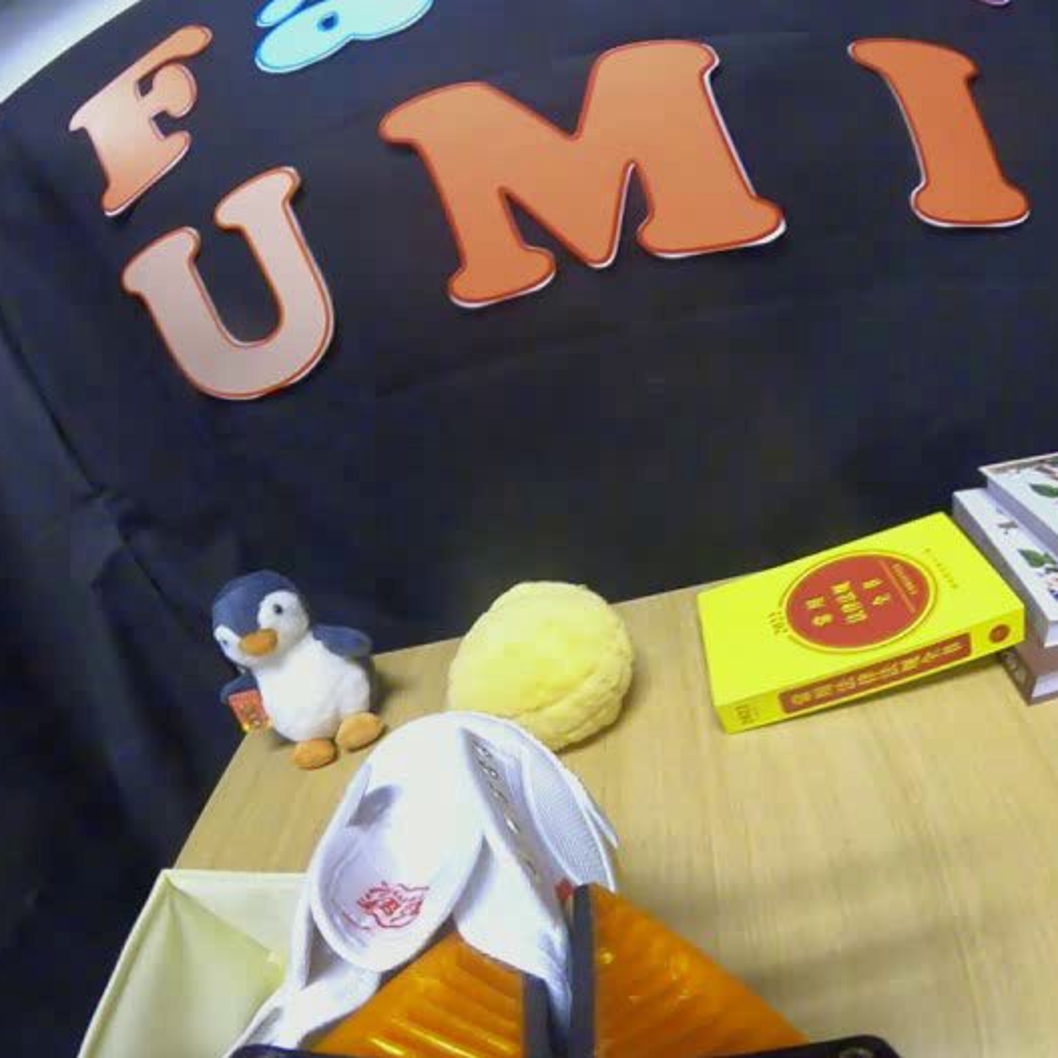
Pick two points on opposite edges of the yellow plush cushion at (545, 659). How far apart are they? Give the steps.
Actual size ≈ 14.4 cm
Opposite edges: (469, 629), (624, 690)
Apparent size = sqrt((624 - 469)^2 + (690 - 629)^2) = 167 px
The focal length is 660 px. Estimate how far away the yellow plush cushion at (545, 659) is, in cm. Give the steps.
Distance from the camera = focal length * actual size / apparent size = 660 * 14.4 / 167 = 56.9 cm
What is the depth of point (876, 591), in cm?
53.7
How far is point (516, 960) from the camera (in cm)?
11.1
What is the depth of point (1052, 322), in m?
0.517
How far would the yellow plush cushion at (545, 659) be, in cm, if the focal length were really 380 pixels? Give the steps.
Distance from the camera = focal length * actual size / apparent size = 380 * 14.4 / 167 = 32.8 cm
